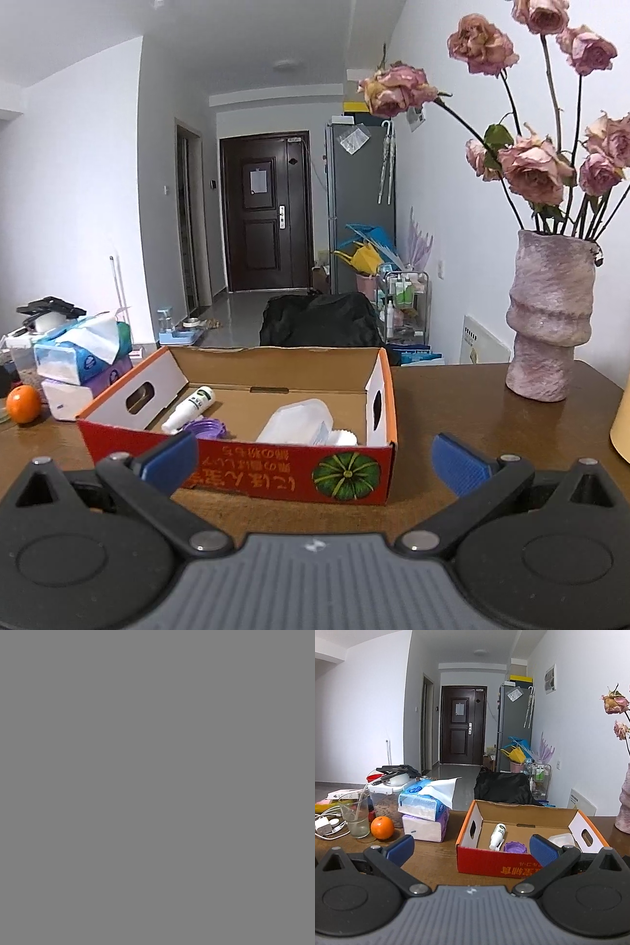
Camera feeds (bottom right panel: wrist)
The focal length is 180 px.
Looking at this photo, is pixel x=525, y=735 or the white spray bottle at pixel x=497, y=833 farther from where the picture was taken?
Pixel x=525, y=735
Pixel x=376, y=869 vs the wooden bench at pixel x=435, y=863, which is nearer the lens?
Pixel x=376, y=869
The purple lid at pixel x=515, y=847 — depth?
0.40 m
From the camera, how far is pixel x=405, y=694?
2.30 m
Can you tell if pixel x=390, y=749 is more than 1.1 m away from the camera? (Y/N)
Y
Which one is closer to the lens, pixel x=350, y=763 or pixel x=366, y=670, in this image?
Pixel x=366, y=670
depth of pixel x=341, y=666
2.03 m
